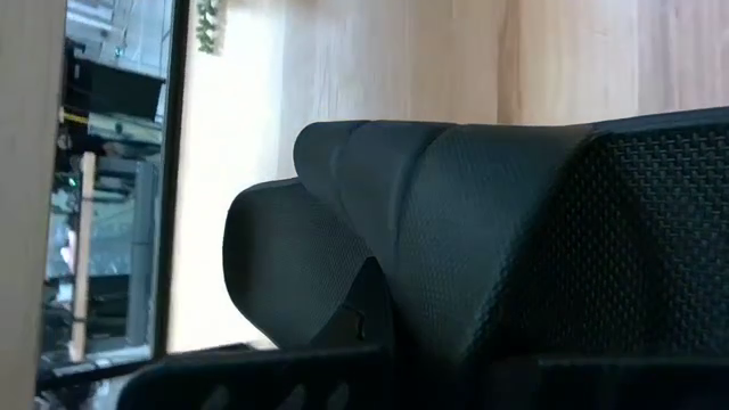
Prompt: Camera-to-pixel (621, 303) range (cm)? No need to be exact. Just the number.
Response: 7

Prompt: Roughly how far is pixel (435, 80) from pixel (669, 29) in the actual scene (cm)? No need to be exact. Just the number.
Response: 9

Prompt: Find the light wooden tabletop and give the pixel.
Response: (376, 57)

